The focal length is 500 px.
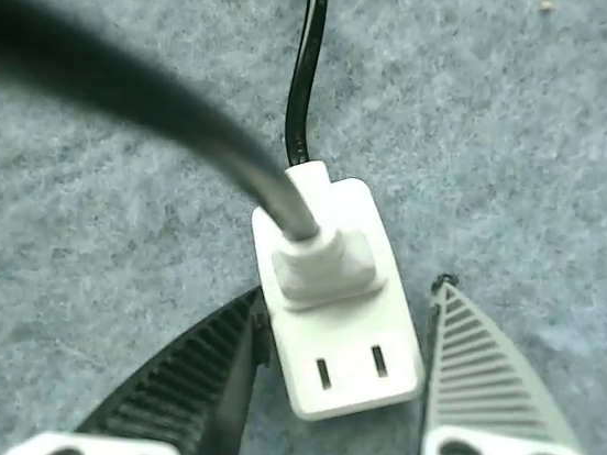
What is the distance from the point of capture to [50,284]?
0.120 metres

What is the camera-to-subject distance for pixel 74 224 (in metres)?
0.121

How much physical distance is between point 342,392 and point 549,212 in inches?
2.86

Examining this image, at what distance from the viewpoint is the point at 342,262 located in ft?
0.316

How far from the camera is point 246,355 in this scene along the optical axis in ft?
0.345

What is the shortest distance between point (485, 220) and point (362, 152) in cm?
3.6

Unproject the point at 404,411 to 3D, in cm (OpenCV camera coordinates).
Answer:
(2.5, 4.5, 12.4)

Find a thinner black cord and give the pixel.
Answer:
(305, 64)

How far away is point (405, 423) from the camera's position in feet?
0.405

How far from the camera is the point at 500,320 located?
12.7 cm

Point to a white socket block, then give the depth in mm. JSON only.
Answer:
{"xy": [340, 326], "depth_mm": 103}

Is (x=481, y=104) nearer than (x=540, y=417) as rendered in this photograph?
No

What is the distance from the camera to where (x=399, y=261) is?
0.126 meters

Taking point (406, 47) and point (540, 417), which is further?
point (406, 47)

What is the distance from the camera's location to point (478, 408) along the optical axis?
8.5cm

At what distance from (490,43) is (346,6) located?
0.039 metres

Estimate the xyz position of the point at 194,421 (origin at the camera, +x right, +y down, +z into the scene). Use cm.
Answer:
(-1.9, 3.3, 8.5)

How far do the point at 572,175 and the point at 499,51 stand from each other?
0.122 ft
